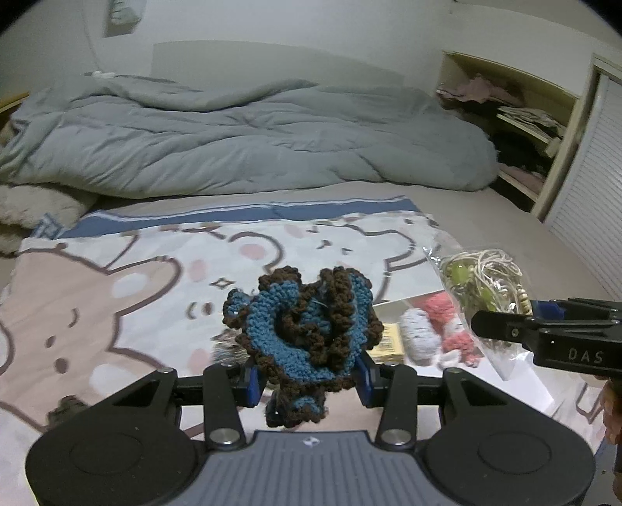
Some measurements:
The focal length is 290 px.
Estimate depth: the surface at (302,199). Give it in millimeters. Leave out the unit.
720
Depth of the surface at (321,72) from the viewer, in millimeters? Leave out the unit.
1013
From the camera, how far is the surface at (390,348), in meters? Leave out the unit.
0.371
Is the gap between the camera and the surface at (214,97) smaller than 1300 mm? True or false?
True.
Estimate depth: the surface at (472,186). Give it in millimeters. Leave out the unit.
1022
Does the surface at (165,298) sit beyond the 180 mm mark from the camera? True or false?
True.
